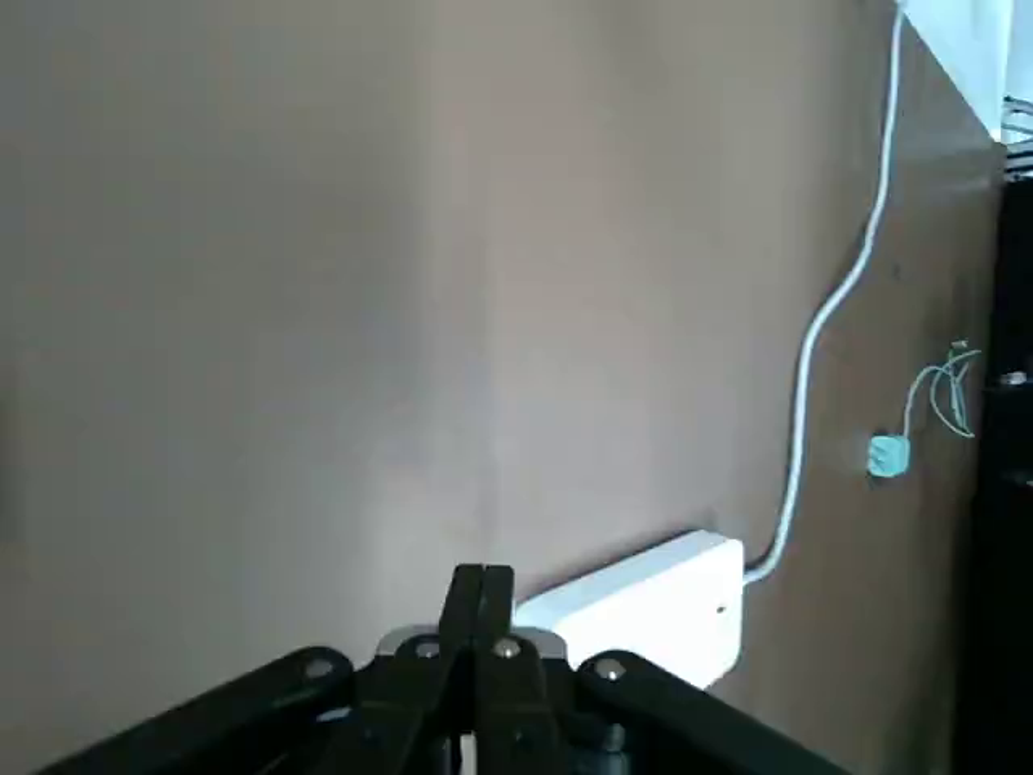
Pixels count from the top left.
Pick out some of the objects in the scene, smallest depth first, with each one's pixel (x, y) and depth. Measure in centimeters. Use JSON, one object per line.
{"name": "white plug with cord", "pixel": [677, 603], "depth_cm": 34.6}
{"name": "white plug with cord", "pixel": [888, 454], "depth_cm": 65.4}

